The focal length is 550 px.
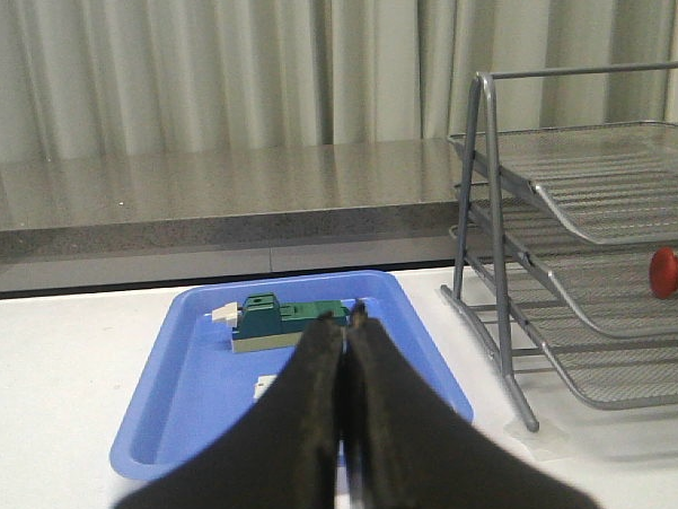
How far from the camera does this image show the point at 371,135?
51.90 inches

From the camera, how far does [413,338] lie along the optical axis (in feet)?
1.756

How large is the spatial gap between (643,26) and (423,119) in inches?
21.17

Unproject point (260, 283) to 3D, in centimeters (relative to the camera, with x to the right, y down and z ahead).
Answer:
(-9.6, 3.6, 67.6)

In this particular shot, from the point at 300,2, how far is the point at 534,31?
20.60 inches

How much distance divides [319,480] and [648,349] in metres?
0.542

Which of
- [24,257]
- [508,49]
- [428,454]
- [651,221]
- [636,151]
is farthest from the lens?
[508,49]

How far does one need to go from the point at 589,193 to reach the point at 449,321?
0.694 ft

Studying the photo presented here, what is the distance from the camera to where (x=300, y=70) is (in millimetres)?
1251

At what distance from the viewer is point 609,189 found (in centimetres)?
50.1

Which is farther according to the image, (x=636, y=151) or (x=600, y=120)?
(x=600, y=120)

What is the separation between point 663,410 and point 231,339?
39.1cm

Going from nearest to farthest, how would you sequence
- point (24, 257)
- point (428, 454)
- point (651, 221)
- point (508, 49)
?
1. point (428, 454)
2. point (651, 221)
3. point (24, 257)
4. point (508, 49)

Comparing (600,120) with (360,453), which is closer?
(360,453)

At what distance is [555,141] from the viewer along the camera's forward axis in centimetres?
66.9

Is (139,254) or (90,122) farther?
(90,122)

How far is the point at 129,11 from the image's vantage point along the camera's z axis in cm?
120.7

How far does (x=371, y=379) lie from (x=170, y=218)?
694 millimetres

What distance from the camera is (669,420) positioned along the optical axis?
44.3 centimetres

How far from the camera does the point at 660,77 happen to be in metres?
1.290

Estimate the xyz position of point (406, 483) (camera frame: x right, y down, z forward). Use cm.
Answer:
(0.8, 2.6, 6.4)

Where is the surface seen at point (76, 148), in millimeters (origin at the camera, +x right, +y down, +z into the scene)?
(-612, -248, 1291)

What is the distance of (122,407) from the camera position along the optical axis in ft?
1.661
